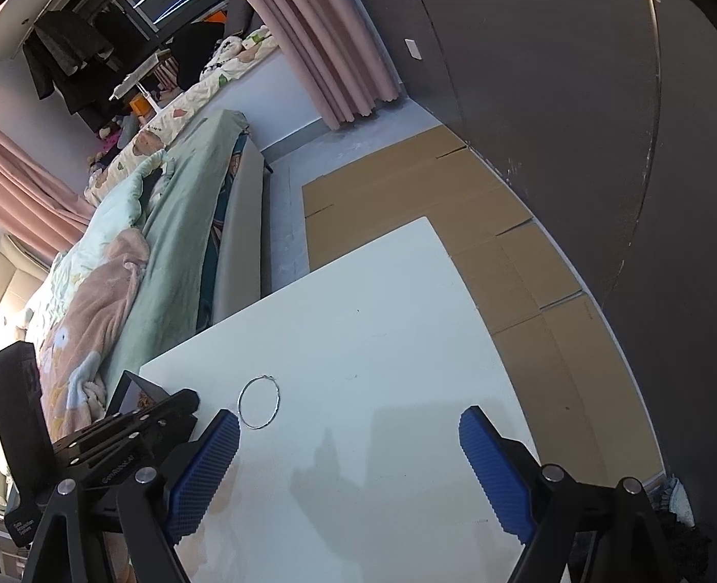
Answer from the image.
Operator: the camera and the point at (415, 140) less than 2.5 m apart?
Robot: yes
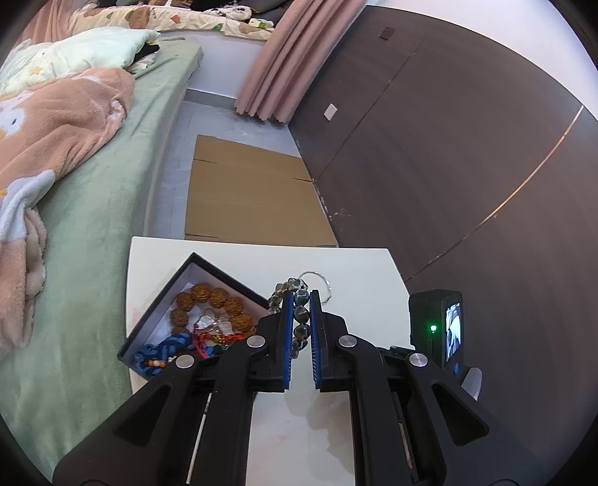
Operator: the camera and the point at (231, 182) less than 0.46 m apart?
Robot: no
